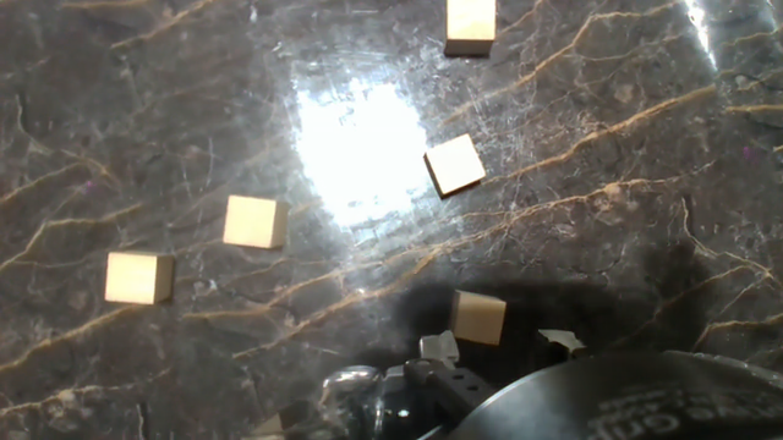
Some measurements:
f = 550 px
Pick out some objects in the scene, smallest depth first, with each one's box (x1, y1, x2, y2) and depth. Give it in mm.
wooden cube: [105, 252, 174, 304], 224 mm
wooden cube: [223, 196, 289, 248], 224 mm
wooden cube: [425, 134, 486, 197], 229 mm
wooden cube: [451, 291, 507, 346], 229 mm

